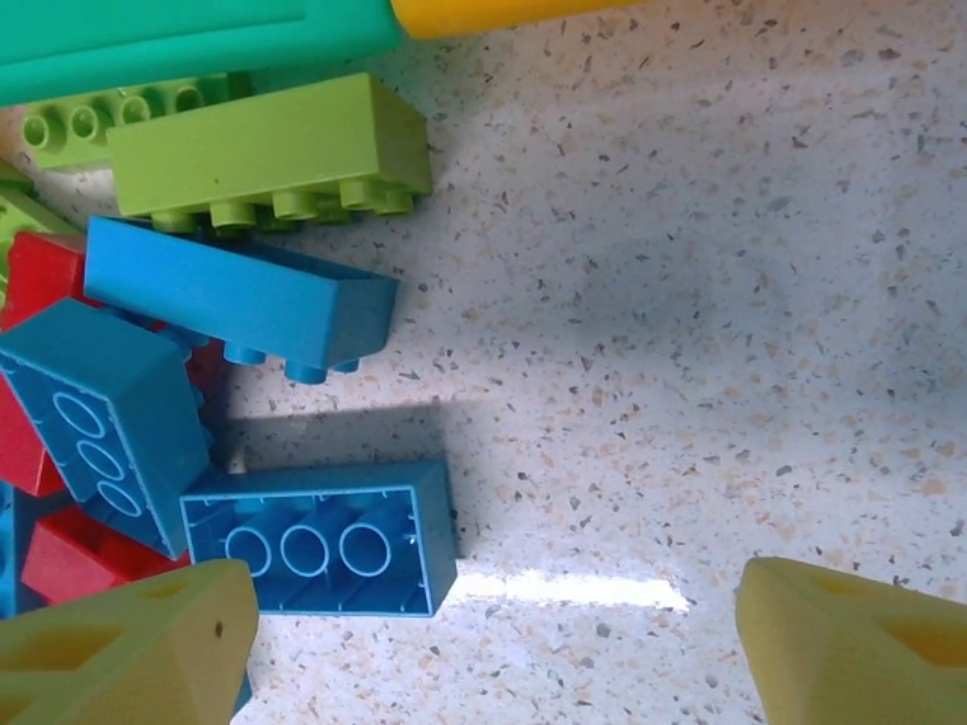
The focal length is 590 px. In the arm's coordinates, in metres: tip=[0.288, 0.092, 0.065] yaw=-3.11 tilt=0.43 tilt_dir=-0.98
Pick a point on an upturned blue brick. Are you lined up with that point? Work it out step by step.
Upturned blue brick: at (322, 536)
Where the gripper would land: (546, 485)
Error right in the picture ≈ -0.049 m
Error up in the picture ≈ -0.009 m
Picture right, in the arm's axes = (cos(yaw), sin(yaw)) = (cos(-3.11), sin(-3.11)) = (-1.000, -0.032)
Picture up, in the arm's axes = (-sin(yaw), cos(yaw)) = (0.032, -1.000)
Move = error right × picture right + error up × picture up = -0.049 × (-1.000, -0.032) + (-0.009) × (0.032, -1.000) = (0.049, 0.011) m
Goal = tip + move = (0.288, 0.092) + (0.049, 0.011) = (0.337, 0.103) m
Distance to move = √(0.049² + 0.011²) = 0.050 m
Lined up (within 0.02 m)? 0.050 ≥ 0.02, so no
